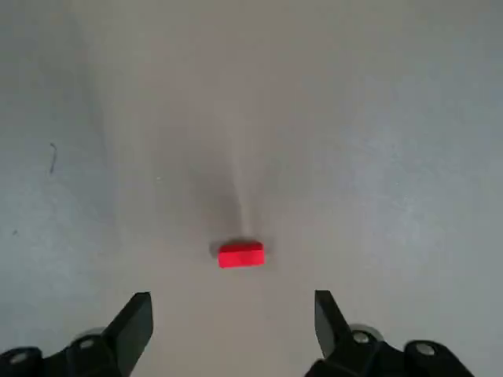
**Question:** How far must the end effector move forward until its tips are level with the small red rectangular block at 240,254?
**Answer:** 5.5 cm

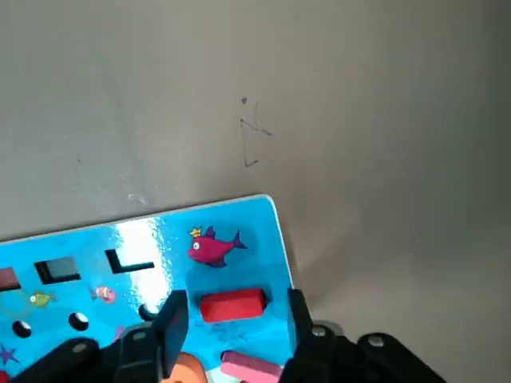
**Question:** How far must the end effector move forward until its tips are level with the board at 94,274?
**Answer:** 1.2 cm

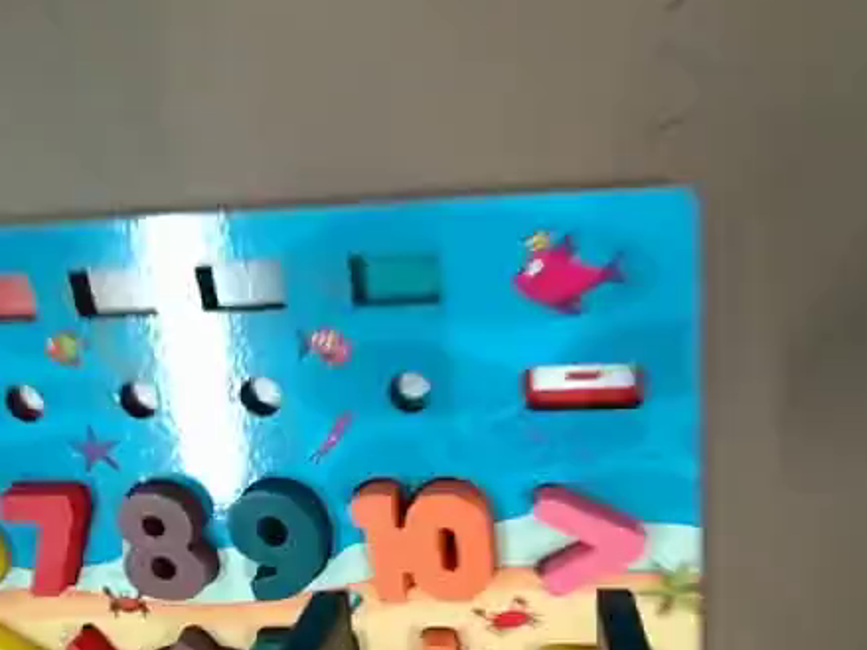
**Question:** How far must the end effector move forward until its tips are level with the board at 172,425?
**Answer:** 7.6 cm

